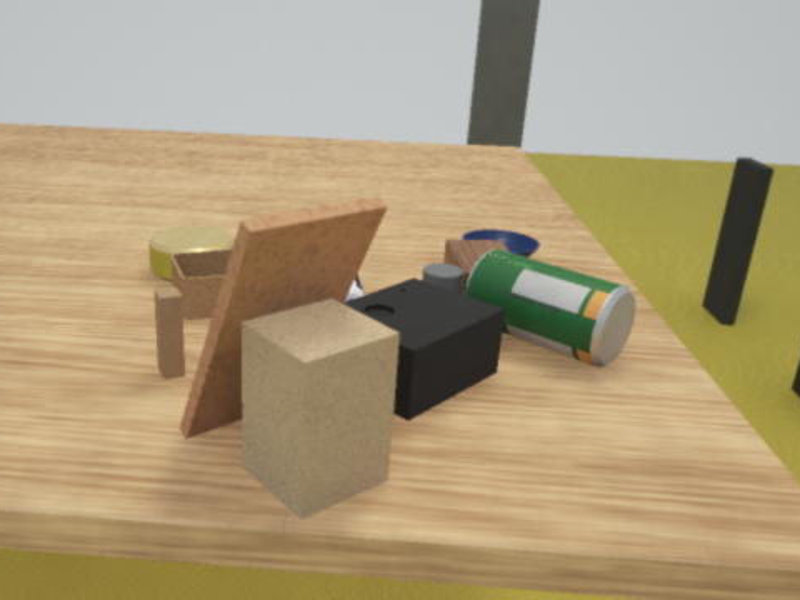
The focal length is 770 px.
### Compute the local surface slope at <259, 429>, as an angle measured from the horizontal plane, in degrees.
90

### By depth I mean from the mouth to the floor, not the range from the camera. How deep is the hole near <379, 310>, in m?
0.004

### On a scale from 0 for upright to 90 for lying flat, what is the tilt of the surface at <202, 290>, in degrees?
0

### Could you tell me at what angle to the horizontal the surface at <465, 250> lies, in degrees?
1

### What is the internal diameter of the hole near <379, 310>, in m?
0.022

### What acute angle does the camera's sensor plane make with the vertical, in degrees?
22

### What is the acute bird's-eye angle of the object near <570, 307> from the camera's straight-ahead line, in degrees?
52

